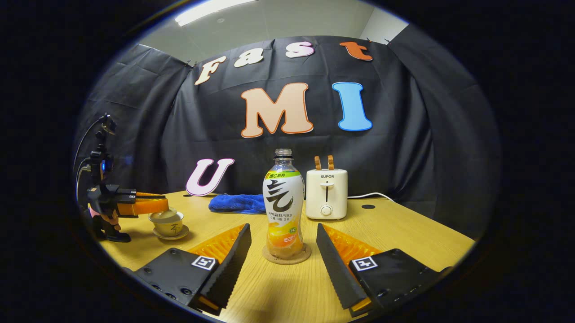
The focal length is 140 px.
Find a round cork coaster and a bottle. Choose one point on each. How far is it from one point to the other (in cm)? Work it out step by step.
Round cork coaster: pixel (302, 256), depth ≈ 21.3 cm
Bottle: pixel (284, 187), depth ≈ 19.6 cm
Offset in the image plane ≈ 15.7 cm
Depth offset = 21.3 - 19.6 = 1.7 cm
Total distance = √(offset in the image plane² + depth offset²) = √(15.7² + 1.7²) = 15.8 cm
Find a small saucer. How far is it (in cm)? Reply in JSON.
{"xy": [184, 231], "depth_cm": 23.4}
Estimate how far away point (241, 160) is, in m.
0.74
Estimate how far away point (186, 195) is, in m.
0.66
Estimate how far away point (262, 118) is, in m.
0.71
